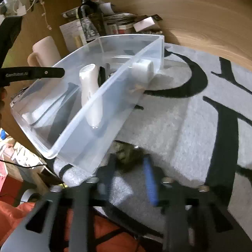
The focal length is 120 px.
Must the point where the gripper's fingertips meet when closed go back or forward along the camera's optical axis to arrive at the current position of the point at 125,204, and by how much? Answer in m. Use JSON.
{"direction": "back", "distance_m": 0.028}

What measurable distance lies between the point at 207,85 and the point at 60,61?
289 millimetres

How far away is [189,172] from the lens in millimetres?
108

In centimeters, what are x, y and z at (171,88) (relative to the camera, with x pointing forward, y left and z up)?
(19.0, -7.8, 6.5)

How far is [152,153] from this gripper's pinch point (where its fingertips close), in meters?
0.027

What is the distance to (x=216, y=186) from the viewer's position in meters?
0.090

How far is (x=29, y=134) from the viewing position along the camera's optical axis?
0.080m

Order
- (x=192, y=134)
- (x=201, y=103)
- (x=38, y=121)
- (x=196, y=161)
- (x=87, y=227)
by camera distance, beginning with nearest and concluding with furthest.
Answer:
1. (x=87, y=227)
2. (x=196, y=161)
3. (x=192, y=134)
4. (x=201, y=103)
5. (x=38, y=121)

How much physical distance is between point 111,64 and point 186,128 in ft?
0.778

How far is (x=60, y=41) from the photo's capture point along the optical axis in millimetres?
352

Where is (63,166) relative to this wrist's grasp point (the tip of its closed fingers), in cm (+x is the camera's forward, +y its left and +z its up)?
(0.2, 8.3, -1.1)

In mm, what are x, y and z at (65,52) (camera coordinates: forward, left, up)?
(406, 267, 325)

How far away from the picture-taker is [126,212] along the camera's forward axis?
9.5 centimetres

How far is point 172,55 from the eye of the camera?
271 millimetres

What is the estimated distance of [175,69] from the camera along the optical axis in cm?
22.7

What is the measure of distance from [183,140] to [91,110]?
0.358 feet

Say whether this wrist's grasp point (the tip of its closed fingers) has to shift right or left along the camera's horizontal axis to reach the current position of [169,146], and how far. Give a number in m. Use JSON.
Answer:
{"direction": "right", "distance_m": 0.046}

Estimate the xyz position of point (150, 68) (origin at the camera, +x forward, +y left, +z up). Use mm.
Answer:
(182, -40, 96)

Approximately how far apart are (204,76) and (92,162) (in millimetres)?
265

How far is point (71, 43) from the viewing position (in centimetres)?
38.2

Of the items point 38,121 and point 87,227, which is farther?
point 38,121

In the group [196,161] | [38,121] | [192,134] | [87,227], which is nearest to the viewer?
[87,227]

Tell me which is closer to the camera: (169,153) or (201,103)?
(169,153)

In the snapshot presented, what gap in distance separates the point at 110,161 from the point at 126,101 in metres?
0.079

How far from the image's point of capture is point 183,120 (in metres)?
0.149

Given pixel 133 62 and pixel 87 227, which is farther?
pixel 133 62

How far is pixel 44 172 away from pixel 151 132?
2.472ft
